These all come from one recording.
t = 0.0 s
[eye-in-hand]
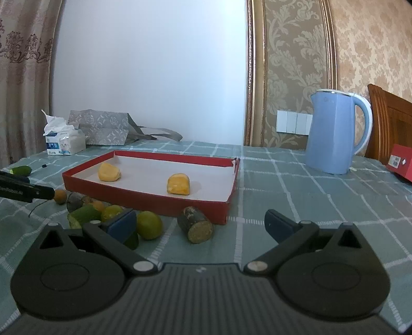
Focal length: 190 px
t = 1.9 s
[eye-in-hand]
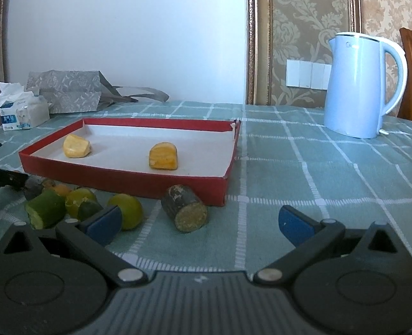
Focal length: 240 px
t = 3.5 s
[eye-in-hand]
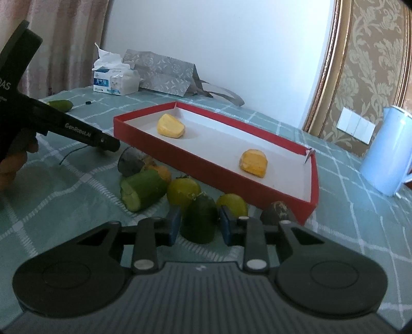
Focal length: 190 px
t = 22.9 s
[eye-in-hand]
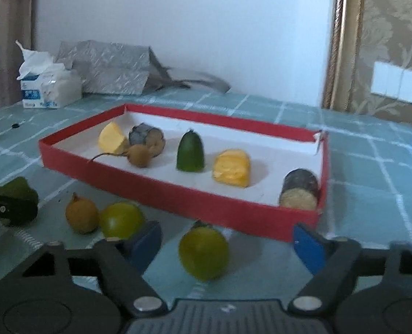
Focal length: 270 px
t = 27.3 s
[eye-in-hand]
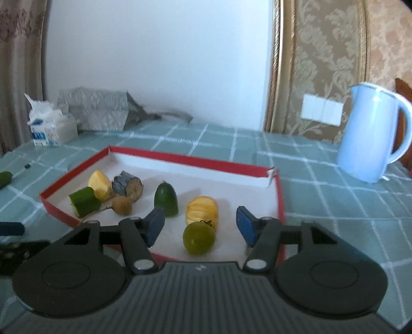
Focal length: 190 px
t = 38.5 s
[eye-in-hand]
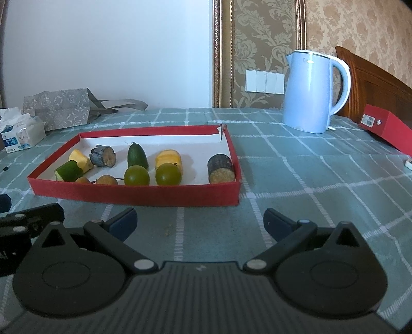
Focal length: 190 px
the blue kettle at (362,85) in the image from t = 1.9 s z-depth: 16.3 inches
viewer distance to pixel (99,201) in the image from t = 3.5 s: 7.0 inches
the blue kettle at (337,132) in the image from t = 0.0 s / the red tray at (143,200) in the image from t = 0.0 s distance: 19.8 inches
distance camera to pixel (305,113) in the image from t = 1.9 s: 23.5 inches
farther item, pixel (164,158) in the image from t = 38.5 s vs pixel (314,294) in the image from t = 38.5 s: pixel (164,158) in the image from t = 38.5 s
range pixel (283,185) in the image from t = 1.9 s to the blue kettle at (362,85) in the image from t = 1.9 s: 13.4 inches
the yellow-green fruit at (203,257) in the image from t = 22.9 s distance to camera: 6.4 inches
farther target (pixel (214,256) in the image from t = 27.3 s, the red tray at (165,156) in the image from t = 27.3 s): the red tray at (165,156) in the image from t = 27.3 s
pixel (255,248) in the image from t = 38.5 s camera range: 6.7 inches
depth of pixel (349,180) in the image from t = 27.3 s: 13.7 inches
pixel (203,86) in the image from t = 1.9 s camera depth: 33.2 inches
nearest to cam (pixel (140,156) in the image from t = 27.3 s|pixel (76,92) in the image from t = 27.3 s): pixel (140,156) in the image from t = 27.3 s
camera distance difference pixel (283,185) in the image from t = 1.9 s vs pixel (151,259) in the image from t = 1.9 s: 4.0 inches
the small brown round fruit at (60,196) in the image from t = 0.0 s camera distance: 10.3 inches
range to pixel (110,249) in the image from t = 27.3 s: 7.2 inches
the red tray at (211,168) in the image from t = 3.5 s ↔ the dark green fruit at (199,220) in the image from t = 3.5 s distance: 3.3 inches
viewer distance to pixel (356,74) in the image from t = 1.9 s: 16.3 inches
